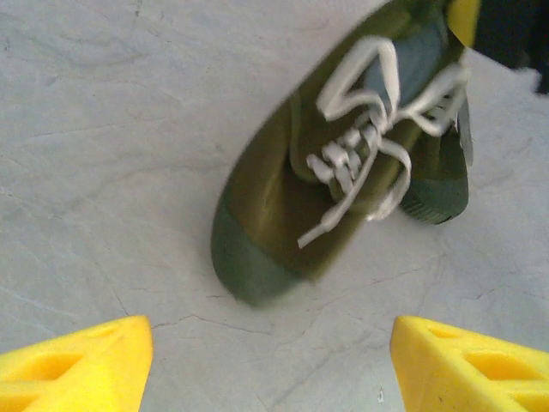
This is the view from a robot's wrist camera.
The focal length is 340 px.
The straight-line distance between the gripper tips and the green shoe at pixel (300, 175) is 0.142 meters.
